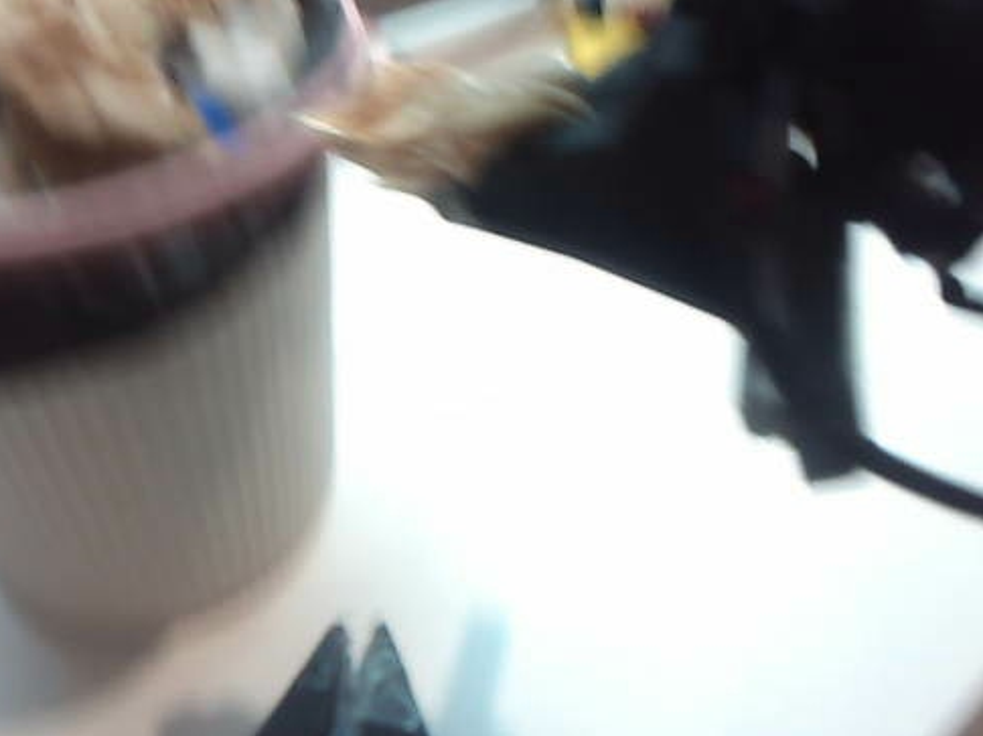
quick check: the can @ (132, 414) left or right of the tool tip The can @ (132, 414)? left.
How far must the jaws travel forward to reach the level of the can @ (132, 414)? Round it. That'd be 8 in.
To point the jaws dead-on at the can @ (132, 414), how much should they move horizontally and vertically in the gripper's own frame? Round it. The gripper should go 4 in to the left and 5 in down.
